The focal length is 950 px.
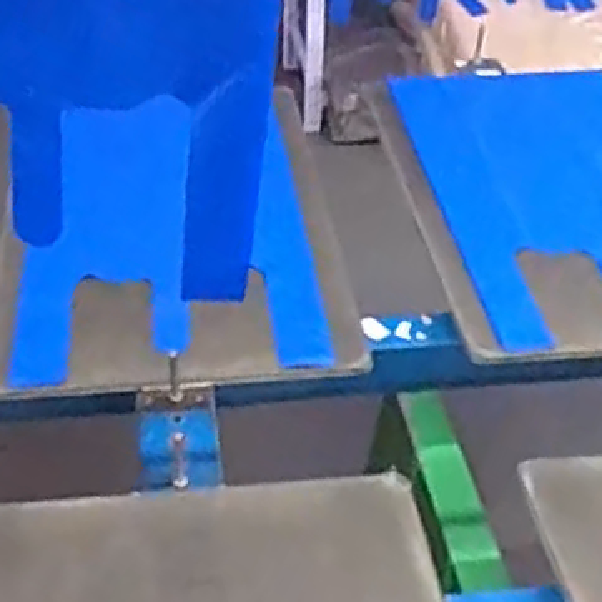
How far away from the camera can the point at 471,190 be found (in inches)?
48.52

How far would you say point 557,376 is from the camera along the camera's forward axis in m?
1.162

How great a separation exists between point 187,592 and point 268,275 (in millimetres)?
413

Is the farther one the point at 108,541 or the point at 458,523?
the point at 458,523

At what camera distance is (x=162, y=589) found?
786 mm

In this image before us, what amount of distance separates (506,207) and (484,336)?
0.801 feet

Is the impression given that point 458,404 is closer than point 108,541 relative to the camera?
No

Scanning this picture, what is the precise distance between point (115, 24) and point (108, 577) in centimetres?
45.2

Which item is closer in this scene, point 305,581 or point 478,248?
point 305,581

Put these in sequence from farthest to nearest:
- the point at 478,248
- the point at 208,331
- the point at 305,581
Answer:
the point at 478,248
the point at 208,331
the point at 305,581

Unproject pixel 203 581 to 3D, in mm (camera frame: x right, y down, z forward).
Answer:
(-80, 226, 791)

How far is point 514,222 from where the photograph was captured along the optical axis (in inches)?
46.65

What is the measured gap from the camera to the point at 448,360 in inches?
45.48

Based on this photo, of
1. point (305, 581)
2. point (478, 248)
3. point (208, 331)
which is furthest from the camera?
point (478, 248)

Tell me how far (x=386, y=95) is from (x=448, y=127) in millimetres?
133

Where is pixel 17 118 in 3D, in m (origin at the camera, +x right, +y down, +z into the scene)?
(-0.197, -0.127, 0.640)

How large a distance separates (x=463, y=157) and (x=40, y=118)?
2.521 feet

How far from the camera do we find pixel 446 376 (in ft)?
3.814

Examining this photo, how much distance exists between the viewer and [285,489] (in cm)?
85.6

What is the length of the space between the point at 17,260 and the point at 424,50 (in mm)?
1958

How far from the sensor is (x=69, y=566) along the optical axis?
0.800 metres

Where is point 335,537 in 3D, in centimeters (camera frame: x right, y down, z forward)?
(2.7, 19.4, 81.1)

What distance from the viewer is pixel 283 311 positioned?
107.3 cm
